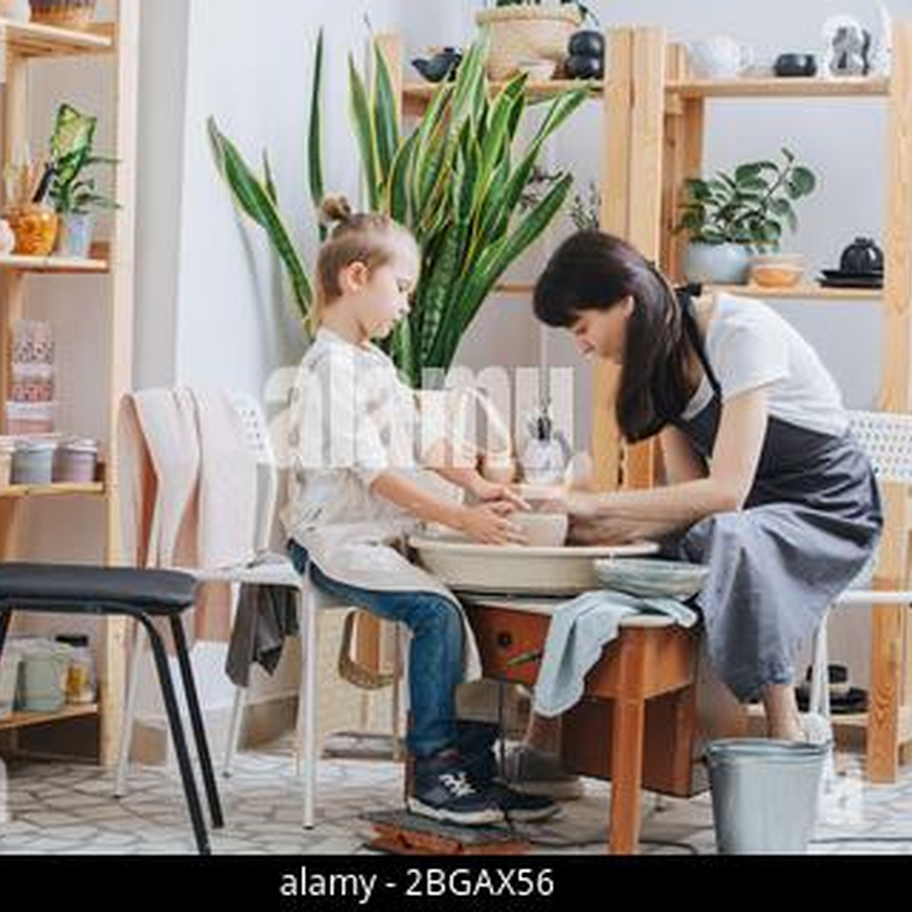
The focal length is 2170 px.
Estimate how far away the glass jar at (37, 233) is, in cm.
440.6
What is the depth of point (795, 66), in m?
4.98
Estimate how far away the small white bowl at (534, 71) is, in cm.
521.1
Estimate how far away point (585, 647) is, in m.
3.57
